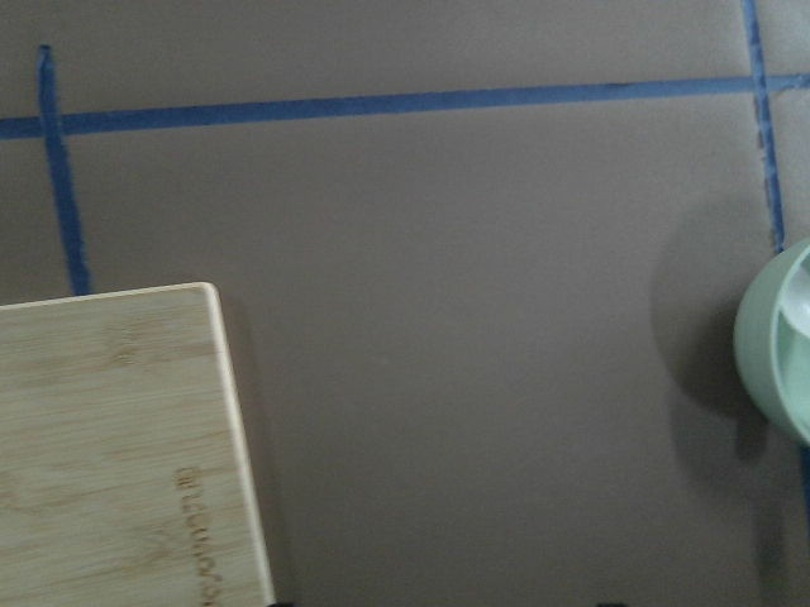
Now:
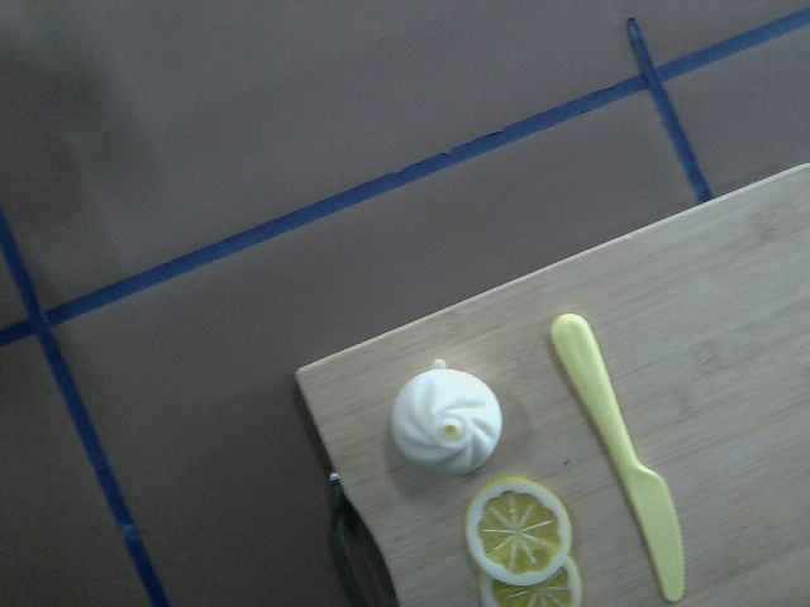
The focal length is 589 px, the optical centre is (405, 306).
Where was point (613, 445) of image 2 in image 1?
out of view
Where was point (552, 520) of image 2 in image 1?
out of view
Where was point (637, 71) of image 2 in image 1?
[35, 111]
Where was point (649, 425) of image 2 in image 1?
out of view
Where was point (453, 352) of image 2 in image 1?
out of view
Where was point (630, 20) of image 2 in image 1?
[44, 48]
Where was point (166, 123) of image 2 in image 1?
out of view
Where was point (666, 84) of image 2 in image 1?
[68, 138]
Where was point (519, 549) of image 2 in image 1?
out of view
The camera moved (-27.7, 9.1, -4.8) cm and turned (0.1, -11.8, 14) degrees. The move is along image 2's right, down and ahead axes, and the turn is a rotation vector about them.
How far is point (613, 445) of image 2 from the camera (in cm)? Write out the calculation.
Match in image 1: out of view, so can't triangulate
Depth by eye ≈ 33.9 cm
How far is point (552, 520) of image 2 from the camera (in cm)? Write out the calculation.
Match in image 1: out of view, so can't triangulate
Depth by eye ≈ 33.4 cm
